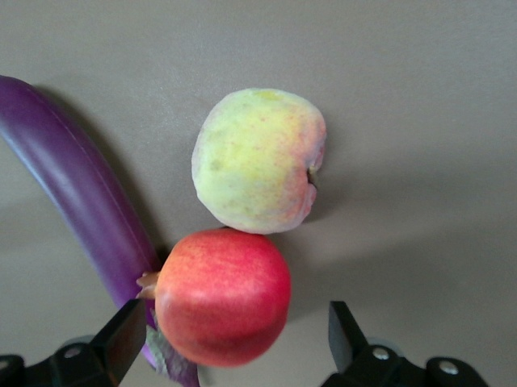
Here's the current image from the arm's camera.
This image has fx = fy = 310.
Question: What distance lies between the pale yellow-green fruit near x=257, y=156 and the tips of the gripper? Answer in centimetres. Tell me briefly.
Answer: My estimate: 8.2 cm.

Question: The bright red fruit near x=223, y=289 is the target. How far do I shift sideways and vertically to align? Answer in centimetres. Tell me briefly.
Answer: Just 0.7 cm to the left and 1.6 cm up.

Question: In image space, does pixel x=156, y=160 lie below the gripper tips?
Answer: No.

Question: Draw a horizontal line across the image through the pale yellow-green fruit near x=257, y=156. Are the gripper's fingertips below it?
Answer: Yes.

